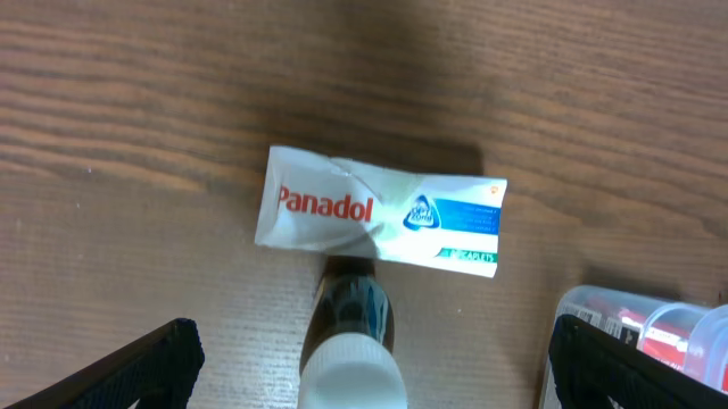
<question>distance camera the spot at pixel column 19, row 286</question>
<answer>It's 19.4 centimetres away.</answer>
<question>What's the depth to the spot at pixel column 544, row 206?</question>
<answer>I'd estimate 22.0 centimetres.</answer>
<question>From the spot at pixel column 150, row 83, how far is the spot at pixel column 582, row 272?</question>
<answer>Approximately 27.3 centimetres.</answer>
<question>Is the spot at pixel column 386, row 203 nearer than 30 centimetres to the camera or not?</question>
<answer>yep</answer>
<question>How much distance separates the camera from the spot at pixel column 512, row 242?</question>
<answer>21.7 centimetres or so.</answer>
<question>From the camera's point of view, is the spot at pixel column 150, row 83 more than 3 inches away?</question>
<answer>yep</answer>
